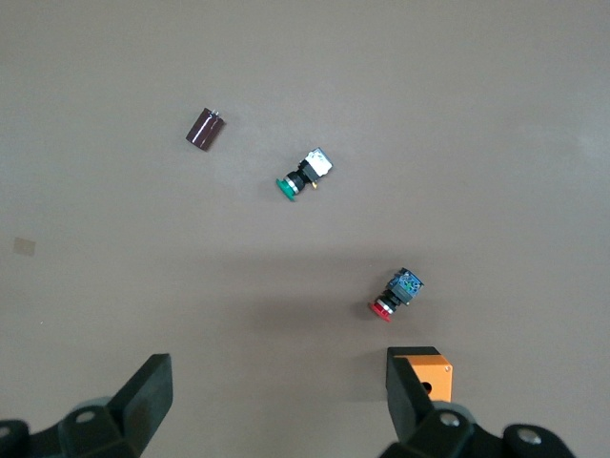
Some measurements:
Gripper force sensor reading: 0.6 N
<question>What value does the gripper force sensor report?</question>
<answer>0.6 N</answer>
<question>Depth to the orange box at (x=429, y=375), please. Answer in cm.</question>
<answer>51.5</answer>
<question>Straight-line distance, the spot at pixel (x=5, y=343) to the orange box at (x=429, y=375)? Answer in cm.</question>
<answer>62.9</answer>
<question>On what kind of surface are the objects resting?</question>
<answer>A plain, greyish-beige flat surface.</answer>
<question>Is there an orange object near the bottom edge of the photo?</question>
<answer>Yes, there is an orange object near the bottom edge.</answer>
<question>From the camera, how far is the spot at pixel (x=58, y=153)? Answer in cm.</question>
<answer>52.4</answer>
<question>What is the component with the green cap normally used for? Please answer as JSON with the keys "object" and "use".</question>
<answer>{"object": "push-button switch with a green cap", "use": "operating an electrical circuit or machine by hand"}</answer>
